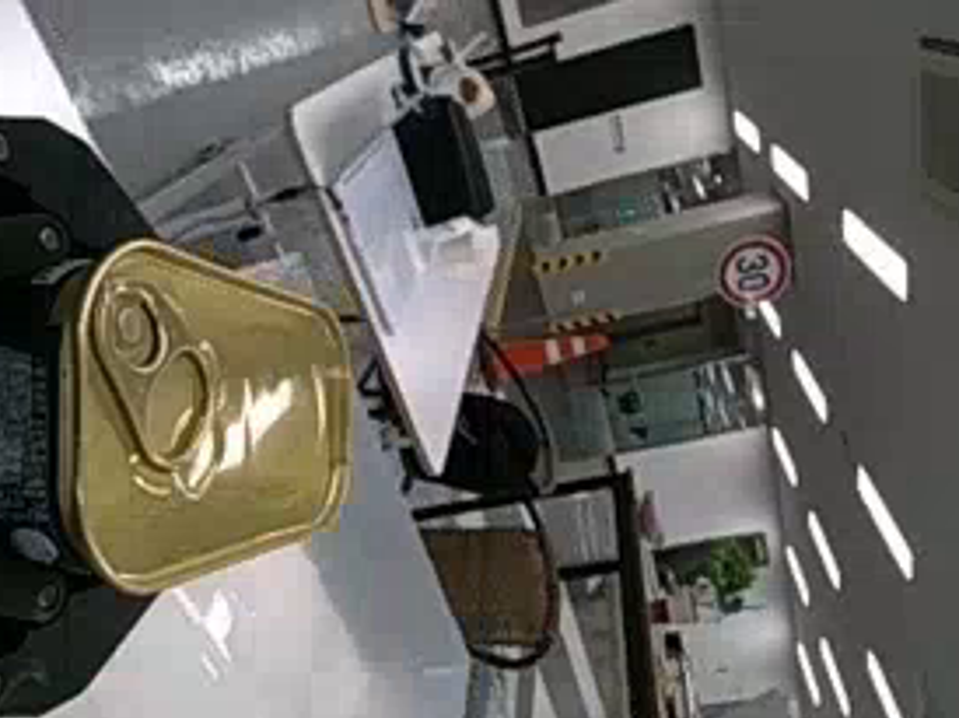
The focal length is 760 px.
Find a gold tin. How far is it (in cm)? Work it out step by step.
Location: (201, 464)
Edge pixels: (201, 574), (208, 265)
Apparent size = √((208 - 201)² + (574 - 265)²) = 309 px
Real size ≈ 5.9 cm
Distance = focal length · real size / apparent size = 760 · 5.9 / 309 = 14.5 cm
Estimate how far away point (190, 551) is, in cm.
13.8
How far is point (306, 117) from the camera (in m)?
1.022
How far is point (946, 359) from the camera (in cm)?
424.3
